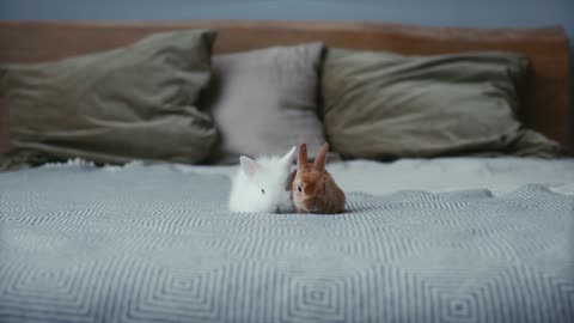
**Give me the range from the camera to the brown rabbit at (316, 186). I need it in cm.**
179.7 cm

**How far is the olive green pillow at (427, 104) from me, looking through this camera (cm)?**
269.7 cm

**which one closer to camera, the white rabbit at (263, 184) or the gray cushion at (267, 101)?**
the white rabbit

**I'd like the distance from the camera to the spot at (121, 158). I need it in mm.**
2661 mm

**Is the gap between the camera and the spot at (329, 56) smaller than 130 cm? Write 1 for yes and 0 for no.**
0

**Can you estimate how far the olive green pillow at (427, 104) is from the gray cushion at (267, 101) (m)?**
0.459 m

